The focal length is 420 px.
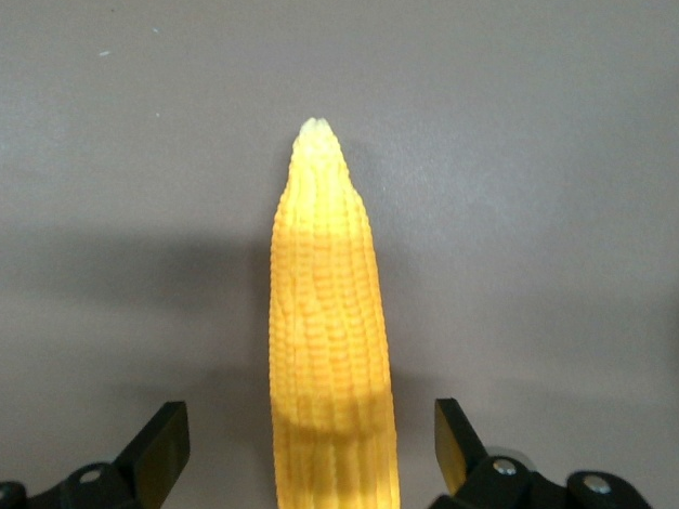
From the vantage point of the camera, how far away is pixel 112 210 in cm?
18.5

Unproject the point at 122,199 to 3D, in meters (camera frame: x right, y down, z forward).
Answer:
(-0.096, -0.024, 0.185)

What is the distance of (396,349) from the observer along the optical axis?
19.1 centimetres

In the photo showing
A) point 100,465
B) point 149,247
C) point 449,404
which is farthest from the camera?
point 149,247

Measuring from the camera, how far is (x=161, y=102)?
0.18 m

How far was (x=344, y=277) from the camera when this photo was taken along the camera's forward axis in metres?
0.15

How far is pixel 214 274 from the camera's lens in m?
0.19

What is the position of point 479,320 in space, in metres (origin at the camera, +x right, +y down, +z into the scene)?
(0.064, 0.030, 0.192)

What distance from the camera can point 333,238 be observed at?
0.489 ft

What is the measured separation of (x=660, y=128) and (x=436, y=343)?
142 mm

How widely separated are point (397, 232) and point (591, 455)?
0.462 feet

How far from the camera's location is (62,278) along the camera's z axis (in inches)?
7.31

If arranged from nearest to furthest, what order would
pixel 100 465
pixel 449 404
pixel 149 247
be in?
pixel 100 465
pixel 449 404
pixel 149 247

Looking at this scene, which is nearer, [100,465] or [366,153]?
[100,465]

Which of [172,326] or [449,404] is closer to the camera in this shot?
[449,404]

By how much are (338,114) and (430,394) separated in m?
0.13

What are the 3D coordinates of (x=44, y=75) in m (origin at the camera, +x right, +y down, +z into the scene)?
(-0.128, -0.078, 0.181)

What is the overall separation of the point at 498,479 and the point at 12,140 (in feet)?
0.74

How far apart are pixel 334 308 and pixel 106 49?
151 mm

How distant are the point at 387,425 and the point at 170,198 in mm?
131

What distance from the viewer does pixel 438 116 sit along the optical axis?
187mm

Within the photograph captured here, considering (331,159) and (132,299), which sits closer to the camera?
(331,159)

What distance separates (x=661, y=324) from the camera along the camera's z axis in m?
0.19
